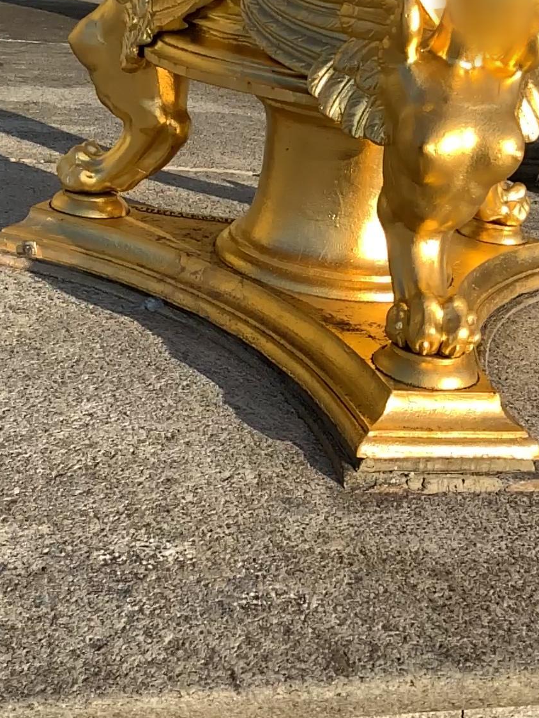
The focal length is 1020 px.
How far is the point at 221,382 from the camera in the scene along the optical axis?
1128 millimetres

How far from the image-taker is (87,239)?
139cm

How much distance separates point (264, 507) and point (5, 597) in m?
0.25

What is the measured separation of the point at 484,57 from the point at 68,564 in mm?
591

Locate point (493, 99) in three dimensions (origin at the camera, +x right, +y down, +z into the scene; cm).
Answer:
(21, -24, 96)

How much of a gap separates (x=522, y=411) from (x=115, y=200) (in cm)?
64

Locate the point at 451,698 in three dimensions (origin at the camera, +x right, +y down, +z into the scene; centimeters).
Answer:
(13, 25, 74)

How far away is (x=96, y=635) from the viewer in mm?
725

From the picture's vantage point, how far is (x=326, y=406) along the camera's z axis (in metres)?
1.05

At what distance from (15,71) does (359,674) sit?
2352 mm

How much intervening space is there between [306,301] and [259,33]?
0.30m

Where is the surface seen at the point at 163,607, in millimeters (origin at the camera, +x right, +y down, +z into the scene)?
(-80, 187, 760)

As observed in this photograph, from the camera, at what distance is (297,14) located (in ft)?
3.43

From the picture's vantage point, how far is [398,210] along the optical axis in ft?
3.36

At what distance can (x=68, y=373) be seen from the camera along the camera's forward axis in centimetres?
111

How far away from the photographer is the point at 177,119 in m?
1.39

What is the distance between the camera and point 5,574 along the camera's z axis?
2.54 ft
